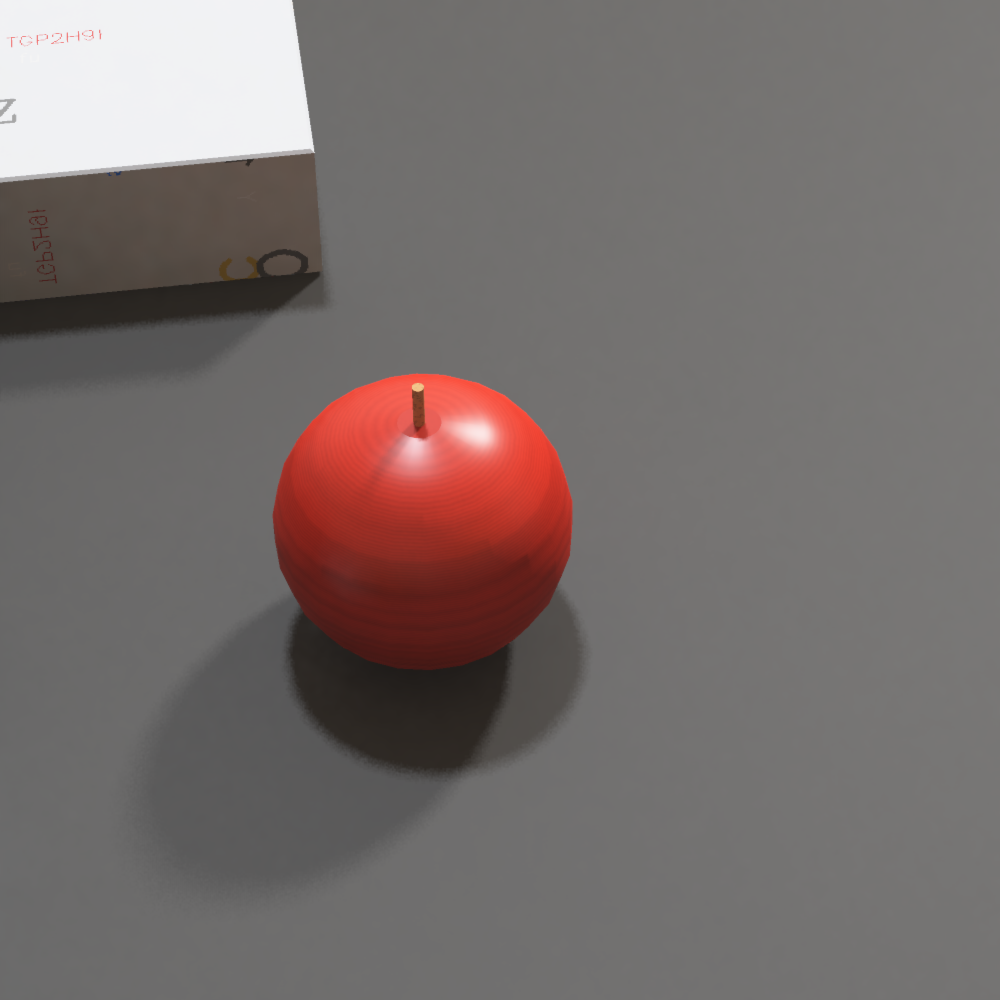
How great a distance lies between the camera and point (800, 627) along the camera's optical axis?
649 mm

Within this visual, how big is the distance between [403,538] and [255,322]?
0.137 metres

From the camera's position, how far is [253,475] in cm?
68.3

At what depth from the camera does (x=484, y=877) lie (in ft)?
1.975

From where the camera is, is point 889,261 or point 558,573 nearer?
point 558,573

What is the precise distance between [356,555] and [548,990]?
0.097 metres

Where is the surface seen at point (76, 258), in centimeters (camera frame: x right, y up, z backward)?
(-10.4, 5.9, -71.8)

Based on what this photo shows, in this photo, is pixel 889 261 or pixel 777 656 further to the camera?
pixel 889 261

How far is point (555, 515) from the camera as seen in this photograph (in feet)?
2.021

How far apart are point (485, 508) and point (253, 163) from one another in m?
0.142

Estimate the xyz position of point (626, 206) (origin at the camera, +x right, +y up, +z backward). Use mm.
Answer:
(32, 75, -749)

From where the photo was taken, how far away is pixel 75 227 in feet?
2.332

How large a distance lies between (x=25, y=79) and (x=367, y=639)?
0.194 meters

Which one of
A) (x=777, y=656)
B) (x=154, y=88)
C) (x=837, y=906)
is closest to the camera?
(x=837, y=906)

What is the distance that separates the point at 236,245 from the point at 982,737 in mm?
224

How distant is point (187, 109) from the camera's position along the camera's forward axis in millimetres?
715

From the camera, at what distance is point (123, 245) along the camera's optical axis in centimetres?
71.7

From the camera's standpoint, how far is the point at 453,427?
61.0 centimetres

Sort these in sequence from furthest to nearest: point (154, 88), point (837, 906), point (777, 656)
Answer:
1. point (154, 88)
2. point (777, 656)
3. point (837, 906)

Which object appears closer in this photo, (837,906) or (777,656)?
(837,906)

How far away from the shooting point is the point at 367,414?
61.4 centimetres

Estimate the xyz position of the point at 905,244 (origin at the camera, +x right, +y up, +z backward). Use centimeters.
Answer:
(10.2, 6.4, -73.8)

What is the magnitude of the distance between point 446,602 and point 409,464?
0.029 metres
